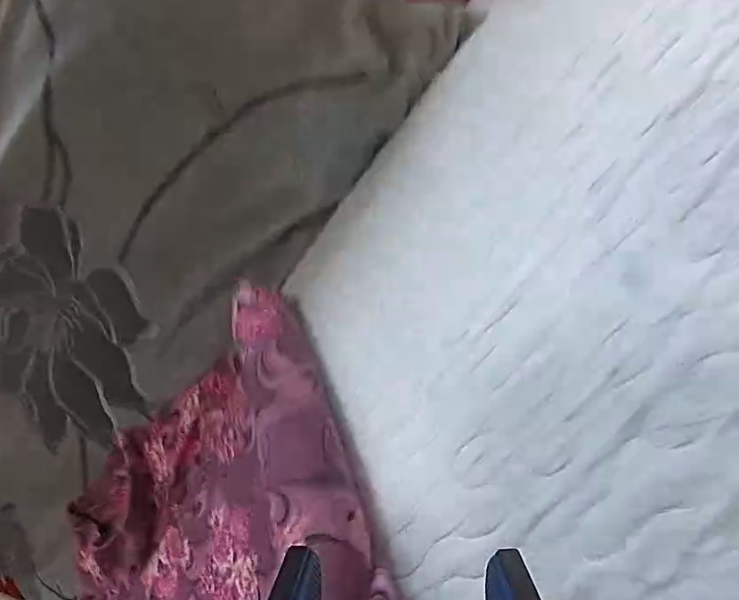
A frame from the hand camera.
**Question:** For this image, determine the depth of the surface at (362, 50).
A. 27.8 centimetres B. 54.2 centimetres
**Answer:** A. 27.8 centimetres

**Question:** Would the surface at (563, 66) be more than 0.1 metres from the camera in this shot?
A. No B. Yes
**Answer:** B. Yes

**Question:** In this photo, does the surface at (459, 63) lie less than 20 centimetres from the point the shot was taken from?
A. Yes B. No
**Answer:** B. No

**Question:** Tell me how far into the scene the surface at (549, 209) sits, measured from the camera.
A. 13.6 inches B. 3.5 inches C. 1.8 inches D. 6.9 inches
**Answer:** D. 6.9 inches

